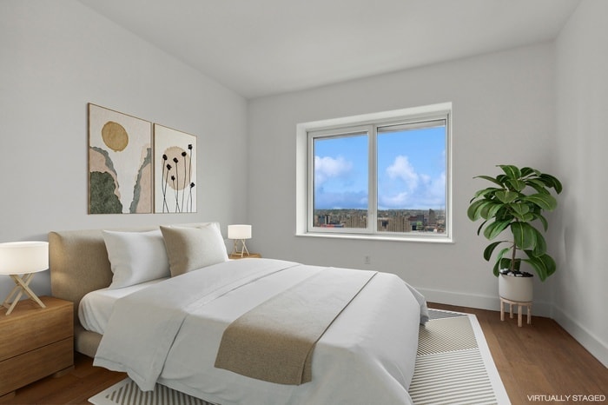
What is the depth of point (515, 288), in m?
2.906
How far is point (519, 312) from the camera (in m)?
2.953
